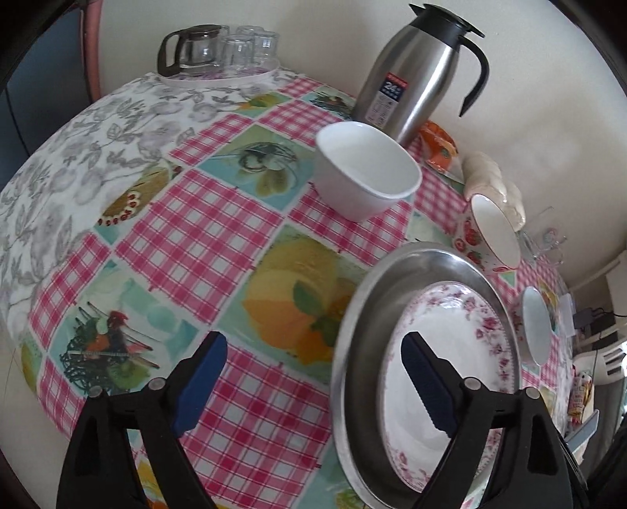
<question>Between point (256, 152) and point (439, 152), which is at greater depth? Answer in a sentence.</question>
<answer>The farther one is point (439, 152).</answer>
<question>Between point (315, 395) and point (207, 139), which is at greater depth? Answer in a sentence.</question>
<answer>The farther one is point (207, 139).</answer>
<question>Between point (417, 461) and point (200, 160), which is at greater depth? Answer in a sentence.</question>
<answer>The farther one is point (200, 160).</answer>
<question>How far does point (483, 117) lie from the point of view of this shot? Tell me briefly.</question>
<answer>Close to 33.9 centimeters.</answer>
